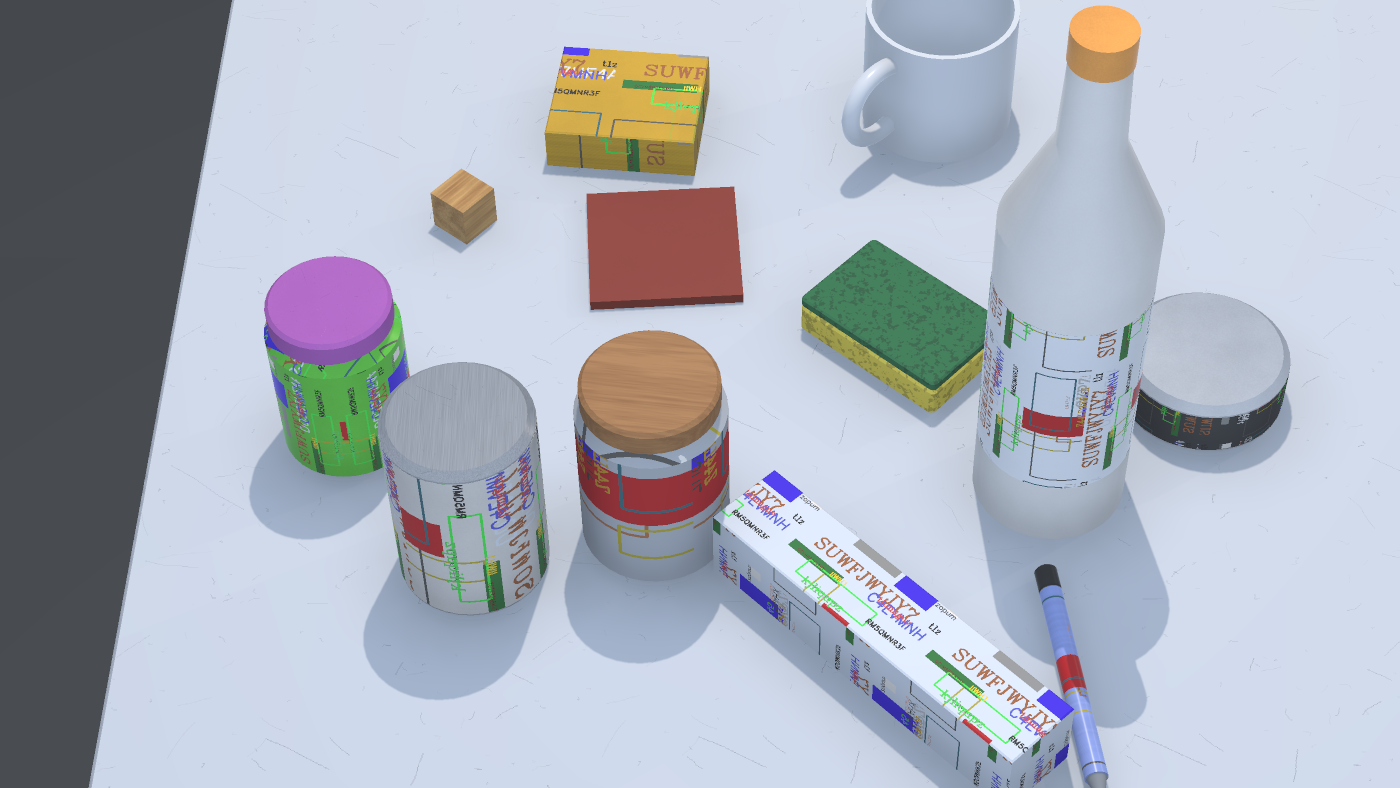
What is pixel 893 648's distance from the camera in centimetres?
124.2

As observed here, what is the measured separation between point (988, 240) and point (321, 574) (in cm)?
41.1

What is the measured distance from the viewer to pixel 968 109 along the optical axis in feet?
4.861

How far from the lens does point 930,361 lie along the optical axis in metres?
1.379

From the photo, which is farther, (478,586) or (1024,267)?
(478,586)

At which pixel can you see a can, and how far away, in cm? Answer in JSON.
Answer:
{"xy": [1211, 372], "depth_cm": 135.7}

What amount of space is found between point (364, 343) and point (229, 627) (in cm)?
15.4

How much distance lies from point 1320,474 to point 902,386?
0.708 ft

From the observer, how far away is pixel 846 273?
1.421 m

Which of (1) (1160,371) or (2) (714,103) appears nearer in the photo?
(1) (1160,371)

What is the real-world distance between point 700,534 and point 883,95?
1.049 ft

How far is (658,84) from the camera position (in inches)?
59.69

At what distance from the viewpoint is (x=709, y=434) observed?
4.123 ft

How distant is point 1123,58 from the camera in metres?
1.126

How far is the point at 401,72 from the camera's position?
5.139 ft

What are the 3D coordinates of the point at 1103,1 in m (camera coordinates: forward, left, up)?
(1.596, -0.240, 0.233)

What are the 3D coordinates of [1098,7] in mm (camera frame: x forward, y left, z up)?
(1140, -169, 164)

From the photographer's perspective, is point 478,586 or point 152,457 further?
point 152,457
